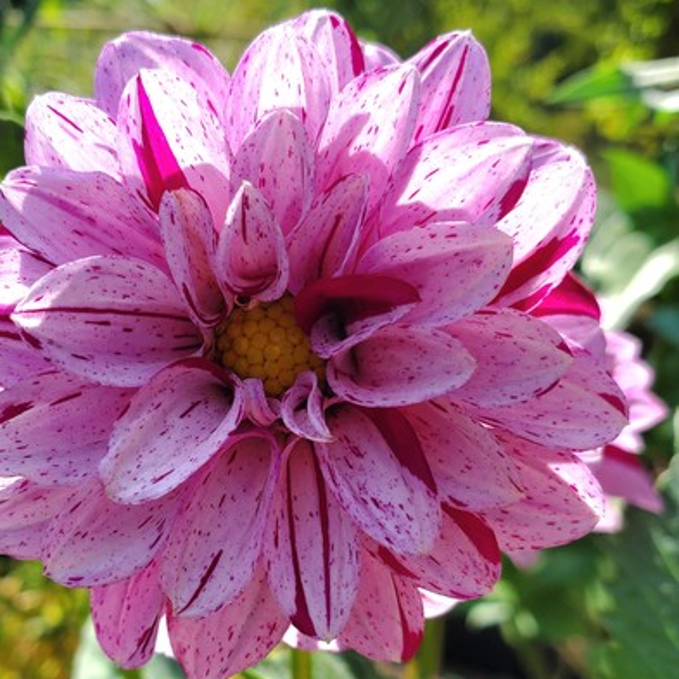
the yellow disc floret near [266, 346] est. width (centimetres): 1.8
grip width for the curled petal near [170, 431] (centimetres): 1.4
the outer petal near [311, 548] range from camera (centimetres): 23.8
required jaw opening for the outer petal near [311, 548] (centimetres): 1.3
